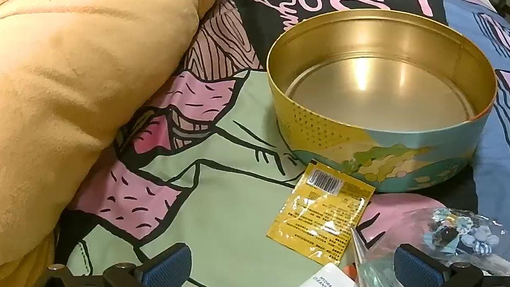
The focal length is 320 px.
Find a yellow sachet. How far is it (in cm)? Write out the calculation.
Location: (321, 216)
Edges: (288, 196), (351, 228)
Span in the image = √((351 - 288)² + (228 - 196)²) = 71 px
Real span ≈ 6.8 cm
Depth = focal length × real span / span in the image = 320 × 6.8 / 71 = 30.6 cm
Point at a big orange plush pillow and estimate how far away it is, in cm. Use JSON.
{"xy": [67, 73], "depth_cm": 24.9}
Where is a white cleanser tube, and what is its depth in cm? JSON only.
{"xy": [321, 283], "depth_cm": 24.6}
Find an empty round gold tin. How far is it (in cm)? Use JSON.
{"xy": [380, 90], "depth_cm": 42.2}
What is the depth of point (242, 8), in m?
0.61
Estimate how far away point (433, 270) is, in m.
0.10
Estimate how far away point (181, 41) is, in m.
0.45
